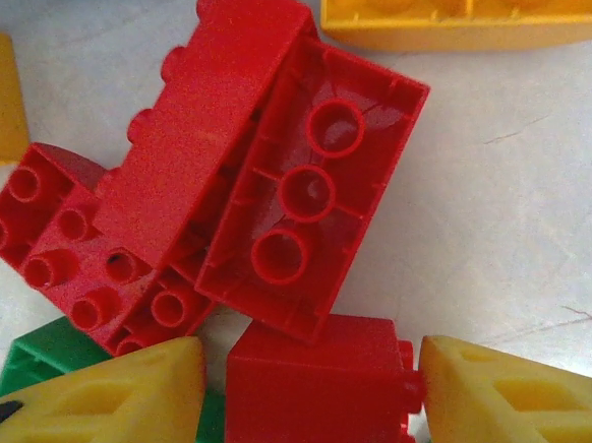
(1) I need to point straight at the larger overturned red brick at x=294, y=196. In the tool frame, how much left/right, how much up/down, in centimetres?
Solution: Left by 0.4 cm, up by 3.5 cm.
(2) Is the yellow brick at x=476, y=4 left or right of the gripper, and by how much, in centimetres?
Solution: Right by 3.6 cm.
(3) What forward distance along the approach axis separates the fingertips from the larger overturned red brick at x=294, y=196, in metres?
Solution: ~0.015 m.
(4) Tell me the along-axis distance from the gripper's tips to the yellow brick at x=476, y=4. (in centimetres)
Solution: ~2.9 cm.
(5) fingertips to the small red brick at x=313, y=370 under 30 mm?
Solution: Yes.
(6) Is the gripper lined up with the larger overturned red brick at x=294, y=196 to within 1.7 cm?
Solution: No.
